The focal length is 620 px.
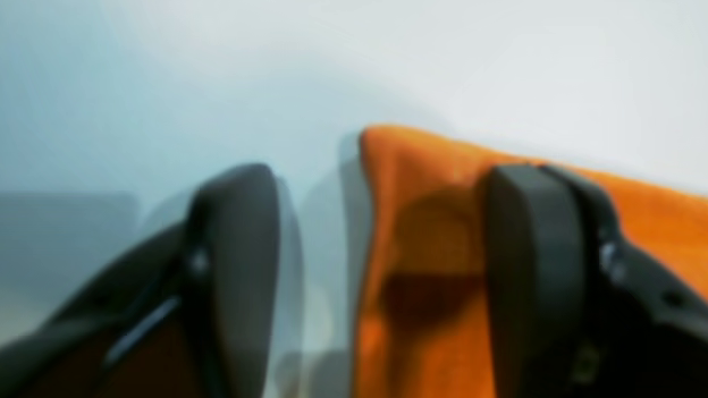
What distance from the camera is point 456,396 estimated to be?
4.88 inches

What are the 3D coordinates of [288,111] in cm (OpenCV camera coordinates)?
(-1.3, -1.7, 12.4)

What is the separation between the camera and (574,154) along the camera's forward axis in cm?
12.2

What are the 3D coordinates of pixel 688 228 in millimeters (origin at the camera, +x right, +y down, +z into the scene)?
(70, 6, 124)

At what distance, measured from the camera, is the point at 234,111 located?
0.407 feet

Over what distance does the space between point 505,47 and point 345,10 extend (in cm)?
3.2

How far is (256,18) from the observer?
0.405ft

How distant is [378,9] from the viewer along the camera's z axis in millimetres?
123

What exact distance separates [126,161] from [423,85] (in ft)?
0.198

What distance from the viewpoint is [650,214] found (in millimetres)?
124

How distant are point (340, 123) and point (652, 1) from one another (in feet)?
0.217

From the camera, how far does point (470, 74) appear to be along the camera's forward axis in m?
0.122

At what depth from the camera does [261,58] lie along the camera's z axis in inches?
4.86

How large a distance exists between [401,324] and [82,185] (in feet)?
0.227

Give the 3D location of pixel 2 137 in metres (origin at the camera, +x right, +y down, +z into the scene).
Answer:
(-0.069, -0.012, 0.127)

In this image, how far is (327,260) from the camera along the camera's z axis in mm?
126

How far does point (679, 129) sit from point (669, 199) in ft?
0.046

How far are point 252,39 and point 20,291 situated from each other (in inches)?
2.71
